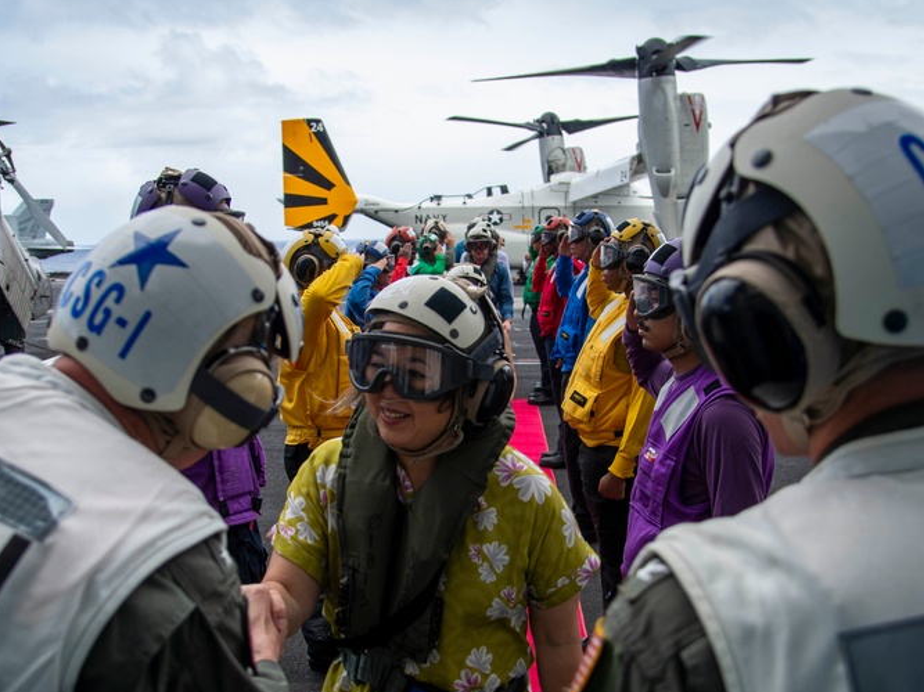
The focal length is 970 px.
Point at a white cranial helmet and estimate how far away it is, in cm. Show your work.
Pixel: (171, 303)
Edges: (49, 345), (279, 267)
Apparent size = sqrt((279 - 49)^2 + (345 - 267)^2) = 243 px
True size ≈ 25.5 cm
Distance from the camera = focal length * true size / apparent size = 970 * 25.5 / 243 = 101.8 cm
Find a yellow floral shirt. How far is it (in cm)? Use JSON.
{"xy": [464, 656], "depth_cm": 136.2}
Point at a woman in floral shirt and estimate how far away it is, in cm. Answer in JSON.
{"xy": [477, 575], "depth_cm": 135.8}
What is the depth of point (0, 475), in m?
0.864
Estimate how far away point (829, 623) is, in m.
0.698
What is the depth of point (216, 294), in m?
1.027
